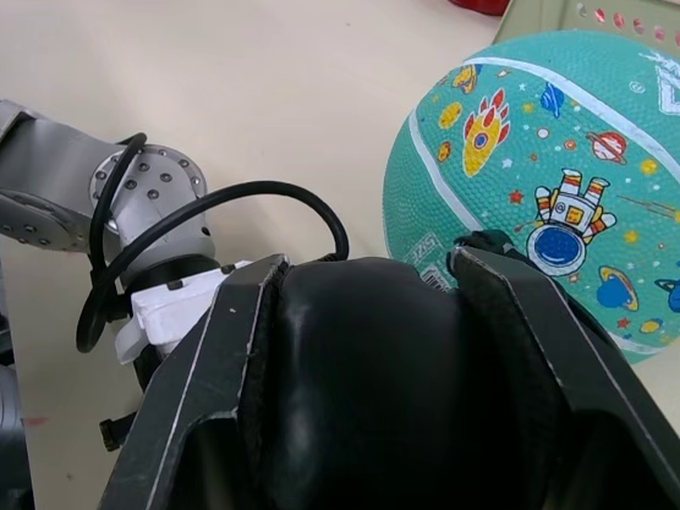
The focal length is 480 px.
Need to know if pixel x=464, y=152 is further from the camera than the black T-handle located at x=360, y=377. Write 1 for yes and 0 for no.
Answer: 1
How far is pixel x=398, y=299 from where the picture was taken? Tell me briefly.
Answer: Roughly 0.077 metres from the viewpoint.
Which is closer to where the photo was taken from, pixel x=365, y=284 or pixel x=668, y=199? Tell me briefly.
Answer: It looks like pixel x=365, y=284 is nearer.
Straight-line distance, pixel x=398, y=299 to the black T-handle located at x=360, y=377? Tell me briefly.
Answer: It comes to 0.016 metres.
